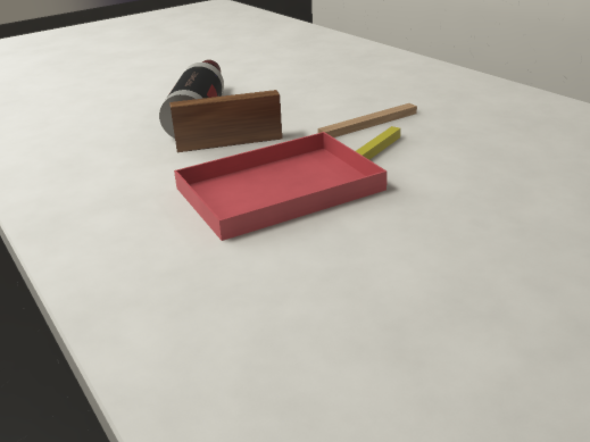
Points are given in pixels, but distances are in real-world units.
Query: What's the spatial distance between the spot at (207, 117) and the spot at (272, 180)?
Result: about 4.5 inches
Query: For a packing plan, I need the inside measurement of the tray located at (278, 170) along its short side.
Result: about 4.2 inches
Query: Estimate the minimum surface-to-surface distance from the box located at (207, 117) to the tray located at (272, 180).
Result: about 1.9 inches
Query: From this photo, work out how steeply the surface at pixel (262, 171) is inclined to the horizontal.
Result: about 2°
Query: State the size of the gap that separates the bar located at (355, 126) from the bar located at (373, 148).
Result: about 1.3 inches
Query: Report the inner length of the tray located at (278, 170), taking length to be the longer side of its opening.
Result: about 6.2 inches
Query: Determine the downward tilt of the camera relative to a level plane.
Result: about 30°
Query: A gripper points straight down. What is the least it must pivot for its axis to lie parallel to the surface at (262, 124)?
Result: about 0°
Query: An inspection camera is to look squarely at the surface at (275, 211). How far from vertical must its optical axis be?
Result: about 90°
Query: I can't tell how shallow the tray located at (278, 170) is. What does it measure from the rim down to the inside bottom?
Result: about 0.7 inches
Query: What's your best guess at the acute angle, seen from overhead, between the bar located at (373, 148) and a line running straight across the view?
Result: about 54°
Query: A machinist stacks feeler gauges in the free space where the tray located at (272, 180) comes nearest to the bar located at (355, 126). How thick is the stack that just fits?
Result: about 0.9 inches
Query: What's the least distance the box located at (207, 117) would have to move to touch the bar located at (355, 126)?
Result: about 1.5 inches
